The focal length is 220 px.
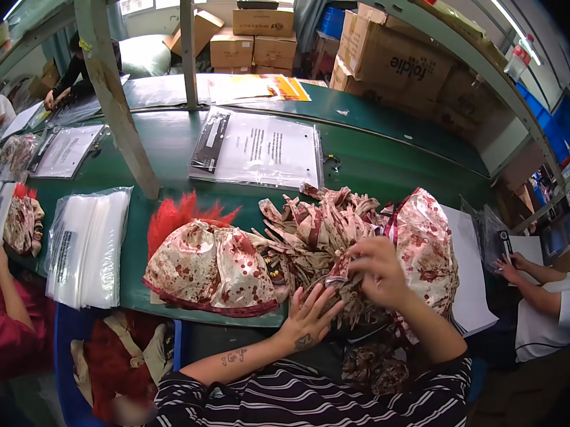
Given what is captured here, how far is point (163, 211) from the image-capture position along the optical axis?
0.467 m

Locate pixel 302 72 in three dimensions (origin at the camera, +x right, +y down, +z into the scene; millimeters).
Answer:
(223, -1648, 2169)

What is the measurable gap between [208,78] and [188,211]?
753 mm

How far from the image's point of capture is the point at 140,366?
0.458m

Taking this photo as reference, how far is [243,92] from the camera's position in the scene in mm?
836

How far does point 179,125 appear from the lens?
78.6 centimetres

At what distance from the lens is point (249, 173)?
63.3 centimetres

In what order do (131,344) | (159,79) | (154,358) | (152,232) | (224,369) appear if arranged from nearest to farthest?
(224,369) < (152,232) < (154,358) < (131,344) < (159,79)

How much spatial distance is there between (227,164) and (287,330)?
48.2 cm

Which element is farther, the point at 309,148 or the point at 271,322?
the point at 309,148

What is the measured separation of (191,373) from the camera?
0.329 meters

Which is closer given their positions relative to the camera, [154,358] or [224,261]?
[224,261]

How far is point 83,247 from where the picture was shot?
0.394 m

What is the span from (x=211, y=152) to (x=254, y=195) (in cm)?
18.8

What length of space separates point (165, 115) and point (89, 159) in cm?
37.2

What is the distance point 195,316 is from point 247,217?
0.939ft

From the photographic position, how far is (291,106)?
86.1 centimetres

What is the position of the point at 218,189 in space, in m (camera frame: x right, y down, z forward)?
(-0.189, -0.069, 0.607)

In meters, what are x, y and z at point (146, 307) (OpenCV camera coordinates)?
(-0.323, 0.220, 0.405)

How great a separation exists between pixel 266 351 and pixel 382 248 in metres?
0.304

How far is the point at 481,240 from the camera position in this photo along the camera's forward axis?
70.3 cm

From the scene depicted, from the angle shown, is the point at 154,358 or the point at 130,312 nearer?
the point at 154,358

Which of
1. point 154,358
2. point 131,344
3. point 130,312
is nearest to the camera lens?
point 154,358
